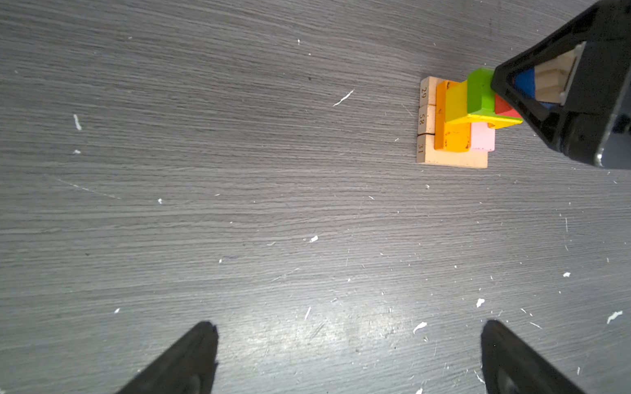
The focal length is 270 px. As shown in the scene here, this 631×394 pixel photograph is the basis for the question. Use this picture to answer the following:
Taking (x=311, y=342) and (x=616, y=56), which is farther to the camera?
(x=311, y=342)

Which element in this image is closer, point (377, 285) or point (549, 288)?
point (377, 285)

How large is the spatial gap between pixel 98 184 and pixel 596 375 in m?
0.564

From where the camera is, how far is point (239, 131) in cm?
21.9

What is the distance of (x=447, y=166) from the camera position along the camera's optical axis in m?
0.263

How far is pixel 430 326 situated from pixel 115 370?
0.254 metres

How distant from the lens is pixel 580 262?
0.312 m

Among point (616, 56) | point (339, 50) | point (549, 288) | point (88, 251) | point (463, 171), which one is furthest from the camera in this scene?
point (549, 288)

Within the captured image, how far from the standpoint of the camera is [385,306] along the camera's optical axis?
0.252m

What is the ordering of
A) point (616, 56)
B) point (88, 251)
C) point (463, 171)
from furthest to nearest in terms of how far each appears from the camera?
point (463, 171), point (88, 251), point (616, 56)

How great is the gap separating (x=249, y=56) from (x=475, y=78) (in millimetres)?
175

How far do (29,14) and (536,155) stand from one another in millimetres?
454

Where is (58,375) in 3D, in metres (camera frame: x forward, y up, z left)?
(0.200, -0.105, 0.162)

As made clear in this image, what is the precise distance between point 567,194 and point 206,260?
40.2 centimetres

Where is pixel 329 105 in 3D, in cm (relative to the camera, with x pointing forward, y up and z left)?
(23.4, 7.4, -1.3)

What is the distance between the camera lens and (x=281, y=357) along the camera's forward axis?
23.3cm

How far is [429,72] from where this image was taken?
10.07 inches

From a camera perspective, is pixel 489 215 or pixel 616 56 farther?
pixel 489 215

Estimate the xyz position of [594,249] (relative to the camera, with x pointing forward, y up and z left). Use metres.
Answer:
(0.319, -0.064, -0.361)

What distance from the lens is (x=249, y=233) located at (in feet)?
0.733

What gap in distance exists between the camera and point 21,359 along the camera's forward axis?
19.6 centimetres

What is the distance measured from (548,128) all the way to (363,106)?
0.140 m

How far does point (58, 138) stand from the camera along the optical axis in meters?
0.194
